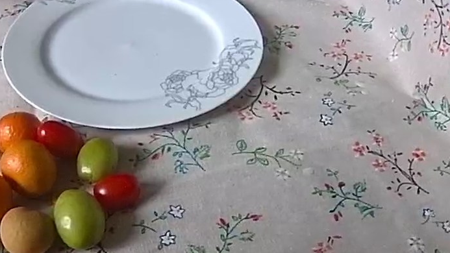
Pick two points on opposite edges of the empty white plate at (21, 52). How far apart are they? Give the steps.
Actual size ~ 20.6 cm
Edge pixels: (0, 56), (264, 46)
Size in pixels = sqrt((264 - 0)**2 + (56 - 46)**2) = 264 px
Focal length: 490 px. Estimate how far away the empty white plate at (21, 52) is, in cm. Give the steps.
Distance from the camera = focal length * actual size / size in pixels = 490 * 20.6 / 264 = 38.2 cm
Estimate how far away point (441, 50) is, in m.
0.329
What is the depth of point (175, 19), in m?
0.407
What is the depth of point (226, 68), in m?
0.356
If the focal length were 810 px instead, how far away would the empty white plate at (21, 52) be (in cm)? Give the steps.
Distance from the camera = focal length * actual size / size in pixels = 810 * 20.6 / 264 = 63.2 cm
